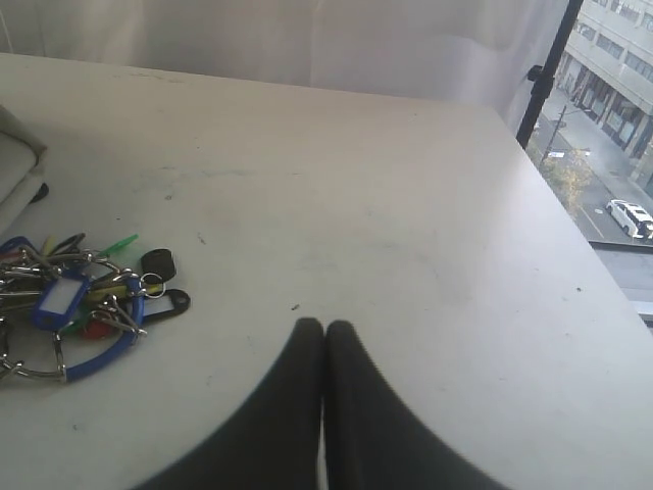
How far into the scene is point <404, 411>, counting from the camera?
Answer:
Depth: 7.9cm.
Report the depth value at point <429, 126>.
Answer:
I'd say 63.9cm.
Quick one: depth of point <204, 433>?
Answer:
It's 27.1cm away.
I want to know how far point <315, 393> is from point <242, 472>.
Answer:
I get 2.7cm.
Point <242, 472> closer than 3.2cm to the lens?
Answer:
no
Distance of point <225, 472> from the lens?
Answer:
That's 6.1cm.
